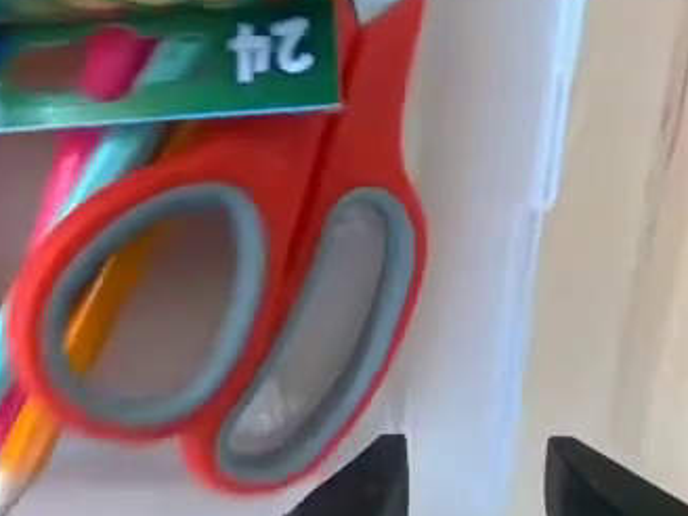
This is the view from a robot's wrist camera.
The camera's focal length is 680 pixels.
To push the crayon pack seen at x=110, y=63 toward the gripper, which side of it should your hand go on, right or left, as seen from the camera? Left
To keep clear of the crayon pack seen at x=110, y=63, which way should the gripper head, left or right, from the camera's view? Right
